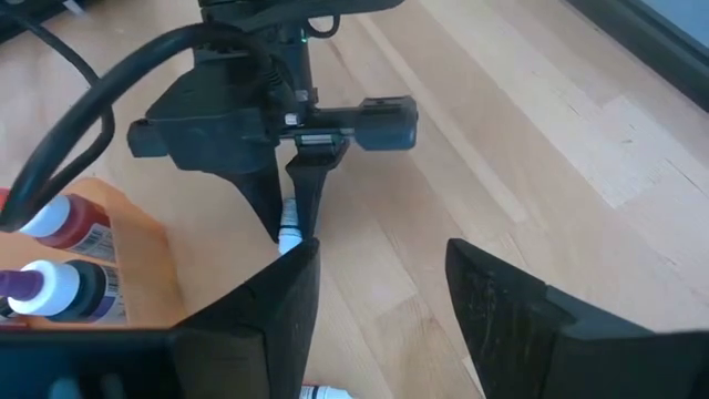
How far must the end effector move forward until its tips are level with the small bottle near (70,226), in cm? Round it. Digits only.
10

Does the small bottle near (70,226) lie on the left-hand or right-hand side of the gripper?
left

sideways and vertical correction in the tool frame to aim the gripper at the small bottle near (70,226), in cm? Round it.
18 left, then 4 down

